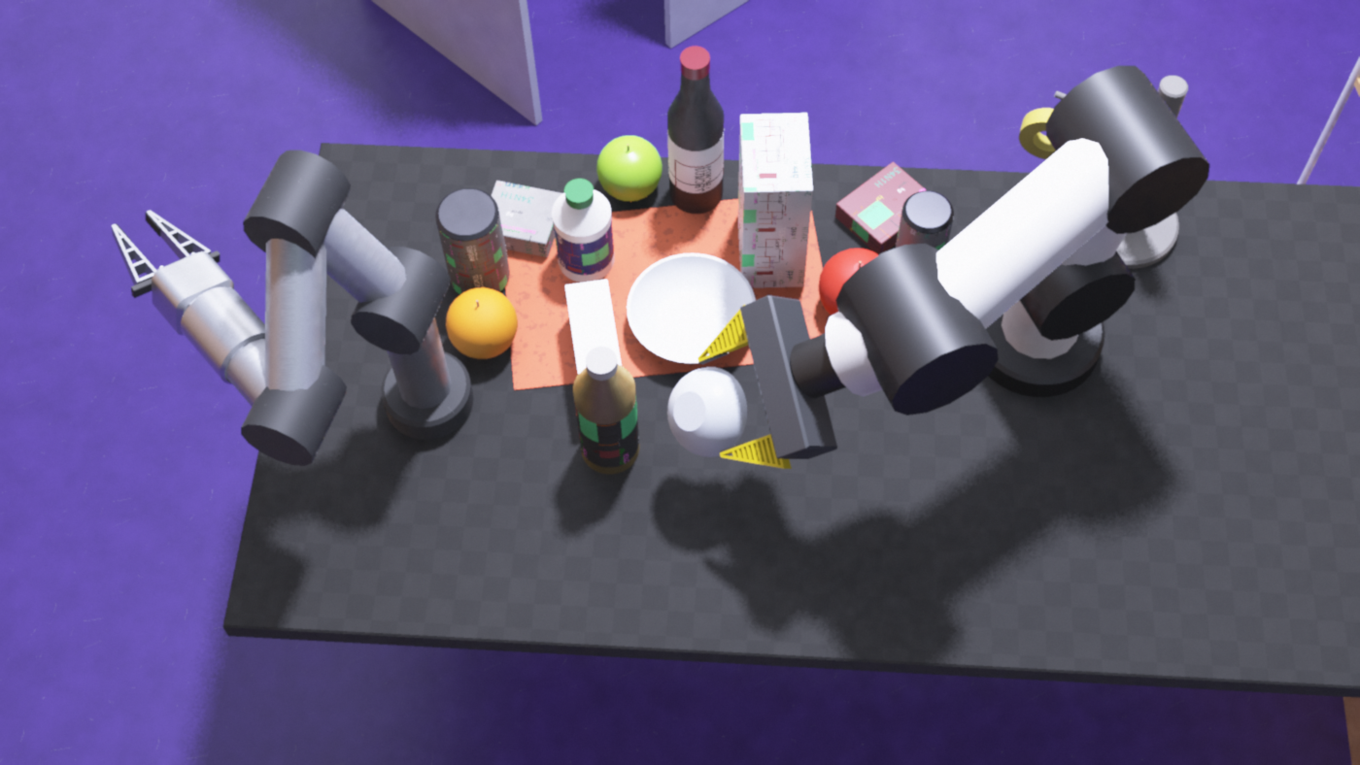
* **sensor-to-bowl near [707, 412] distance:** 1.67 m
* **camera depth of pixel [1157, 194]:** 1.57 m
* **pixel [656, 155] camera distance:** 1.93 m
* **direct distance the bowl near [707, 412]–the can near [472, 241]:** 0.32 m
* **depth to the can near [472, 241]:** 1.80 m
